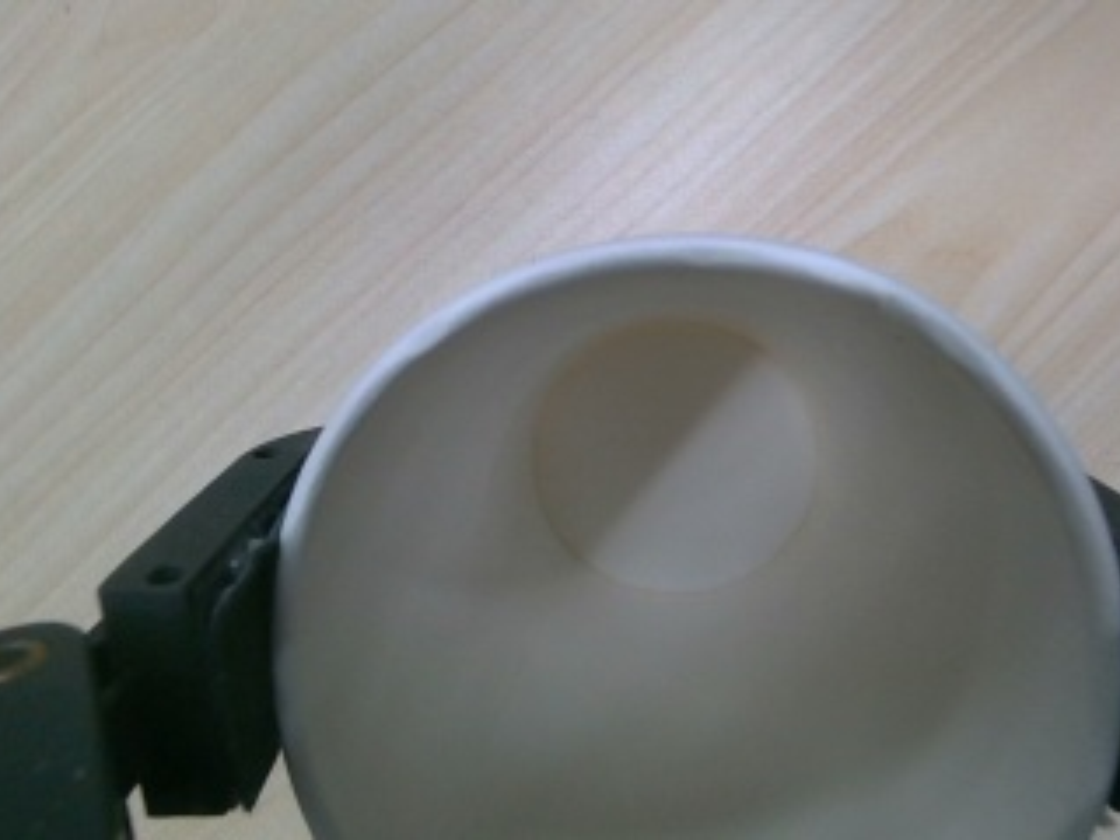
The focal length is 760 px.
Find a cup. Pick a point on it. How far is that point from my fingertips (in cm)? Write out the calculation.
Where the fingertips would meet: at (628, 470), depth ≈ 11.4 cm
Cup: at (701, 586), depth ≈ 15.5 cm
Forward = object depth − fingertip depth = 15.5 − 11.4 = 4.1 cm
Right of the fingertips ≈ 1.8 cm
Down from the fingertips ≈ 2.6 cm
Total distance = √(forward² + right² + down²) = √(4.1² + 1.8² + 2.6²) = 5.2 cm
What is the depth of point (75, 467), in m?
0.174
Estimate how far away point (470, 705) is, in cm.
10.1
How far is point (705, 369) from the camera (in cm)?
14.3
